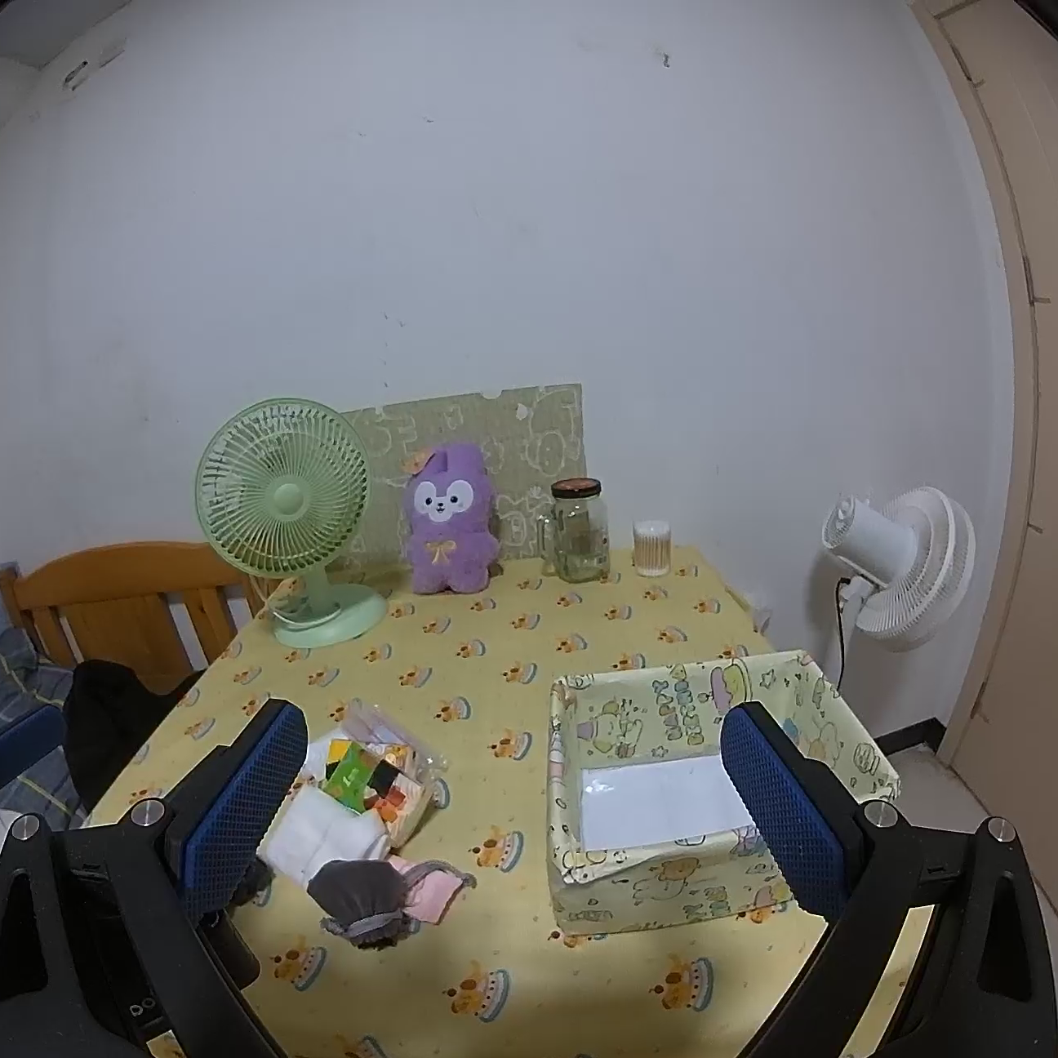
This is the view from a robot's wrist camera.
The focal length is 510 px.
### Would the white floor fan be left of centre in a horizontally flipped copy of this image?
Yes.

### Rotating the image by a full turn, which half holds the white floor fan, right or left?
Right.

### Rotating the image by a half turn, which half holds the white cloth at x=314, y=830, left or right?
Right.

